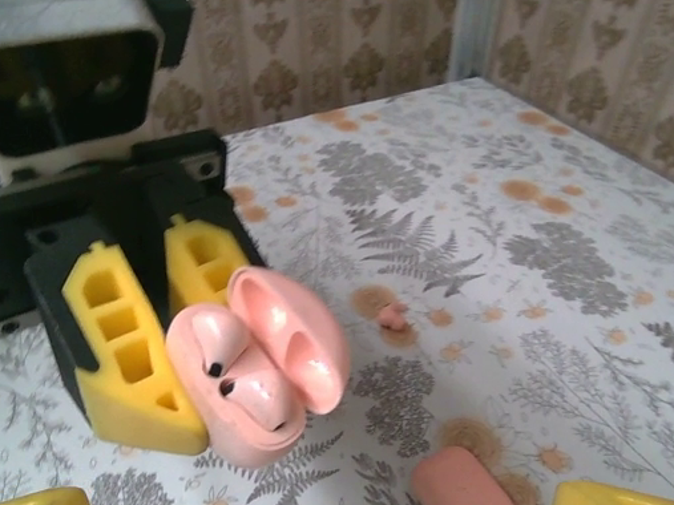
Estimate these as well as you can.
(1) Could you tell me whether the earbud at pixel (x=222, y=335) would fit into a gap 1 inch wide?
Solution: yes
